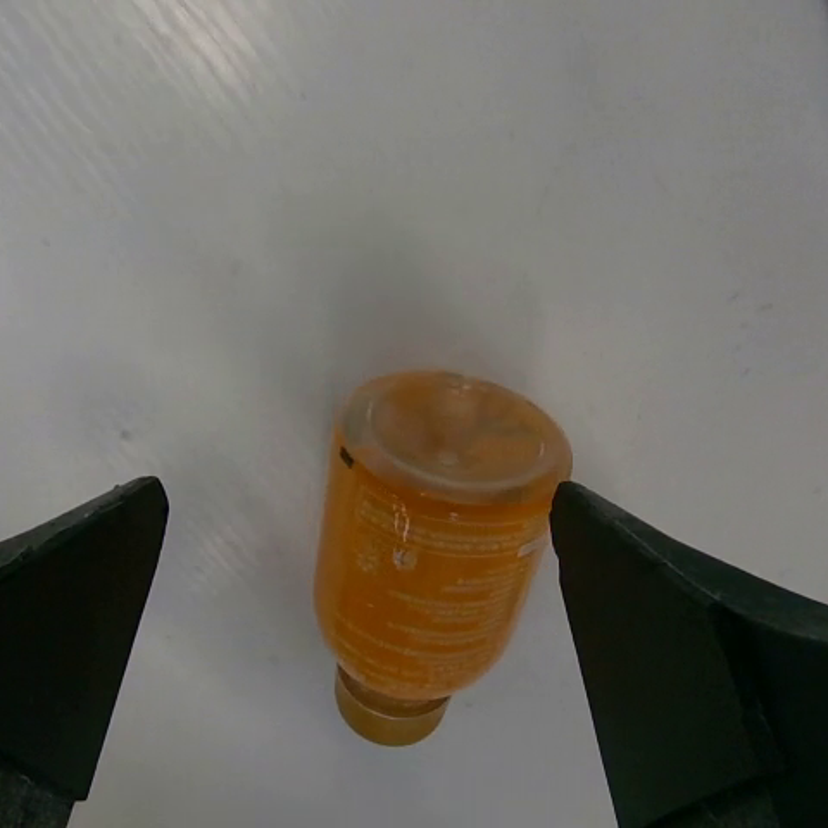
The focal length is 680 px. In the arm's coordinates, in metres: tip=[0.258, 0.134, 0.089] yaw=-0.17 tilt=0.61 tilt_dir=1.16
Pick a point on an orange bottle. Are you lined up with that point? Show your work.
Orange bottle: at (447, 464)
Spot straight below the gripper: (347, 472)
Offset right in the image ≈ 0.024 m
Offset up in the image ≈ 0.001 m
Image right, in the arm's axes = (cos(yaw), sin(yaw)) = (cos(-0.17), sin(-0.17)) = (0.986, -0.169)
Image up, in the arm's axes = (-sin(yaw), cos(yaw)) = (0.169, 0.986)
Move = offset right × image right + offset up × image up = 0.024 × (0.986, -0.169) + 0.001 × (0.169, 0.986) = (0.024, -0.003) m
Target = tip + move = (0.258, 0.134) + (0.024, -0.003) = (0.282, 0.131) m
Length of the move = √(0.024² + (-0.003)²) = 0.024 m
Lined up (within 0.02 m)? 0.024 ≥ 0.02, so no
